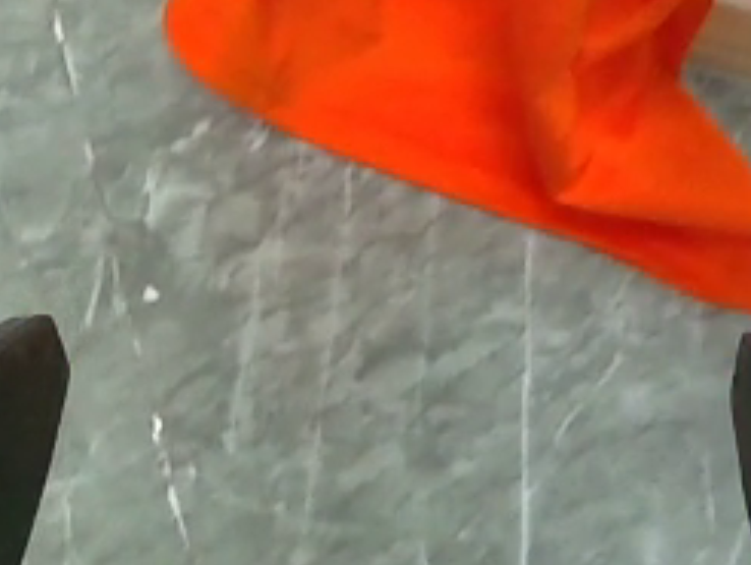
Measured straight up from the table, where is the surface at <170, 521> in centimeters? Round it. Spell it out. zero centimetres
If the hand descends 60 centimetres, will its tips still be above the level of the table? no
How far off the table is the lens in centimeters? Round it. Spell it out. forty centimetres
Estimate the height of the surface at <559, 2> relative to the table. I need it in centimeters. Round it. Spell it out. eleven centimetres
